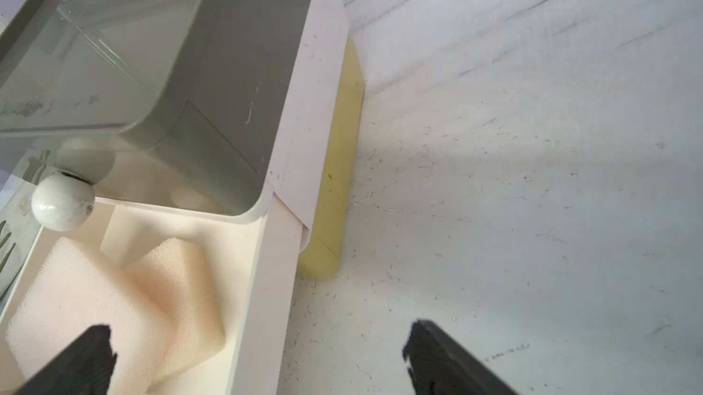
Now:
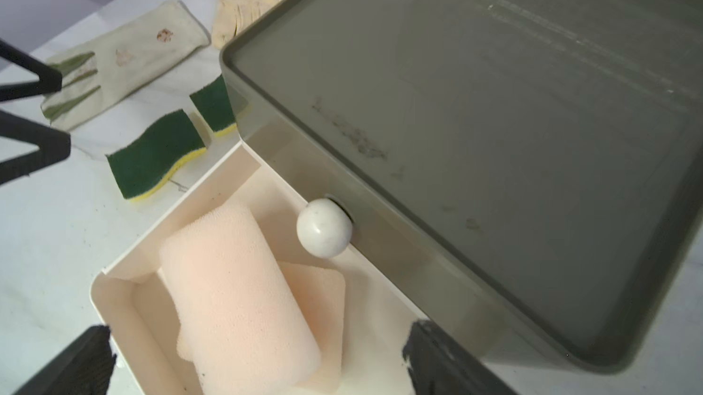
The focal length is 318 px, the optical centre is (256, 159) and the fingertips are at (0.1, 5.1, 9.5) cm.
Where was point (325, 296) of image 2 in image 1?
[165, 268]
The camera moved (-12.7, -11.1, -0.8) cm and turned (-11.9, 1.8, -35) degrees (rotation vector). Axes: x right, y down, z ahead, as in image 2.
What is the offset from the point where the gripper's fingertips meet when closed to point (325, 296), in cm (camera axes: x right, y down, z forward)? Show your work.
Match in image 1: (165, 268)
Lens distortion: small
Without the rotation = (165, 268) rotated by (11.9, -1.8, 35) degrees = (131, 131)
Parallax in x = 131 − 325 = -194 px
Pixels from centre = 131 − 256 = -125 px
Depth = (focal length × move right − pixels from centre × move ahead) ÷ parallax = (318 × (-12.7) − (-125) × (-0.8)) ÷ (-194) = (-4038.6 − 100) ÷ (-194) = -4138.6 ÷ (-194) = 21.3 cm
Right of the camera ≈ 4.6 cm
Down from the camera ≈ 8.6 cm
From the fingertips = (right, down, depth) − fingertips = (4.6, 8.6, 21.3) − (0.1, 5.1, 9.5) = (4.5, 3.5, 11.8) cm
Between the fingers? no
